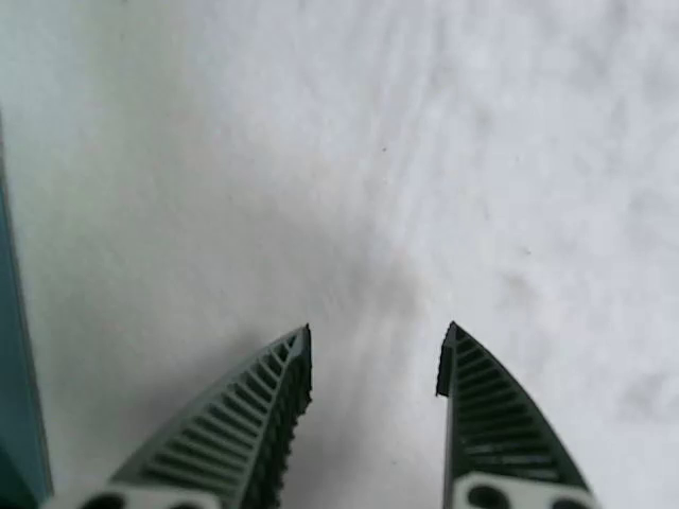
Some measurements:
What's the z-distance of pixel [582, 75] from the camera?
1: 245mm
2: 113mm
2
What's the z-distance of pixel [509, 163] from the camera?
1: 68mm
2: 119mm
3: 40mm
2
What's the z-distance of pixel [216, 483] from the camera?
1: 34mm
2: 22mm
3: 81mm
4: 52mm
3
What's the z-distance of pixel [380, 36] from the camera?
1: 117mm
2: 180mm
1
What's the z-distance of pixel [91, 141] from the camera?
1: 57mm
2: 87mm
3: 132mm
3
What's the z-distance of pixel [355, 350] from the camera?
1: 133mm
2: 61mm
1
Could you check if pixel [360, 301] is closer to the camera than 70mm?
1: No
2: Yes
1
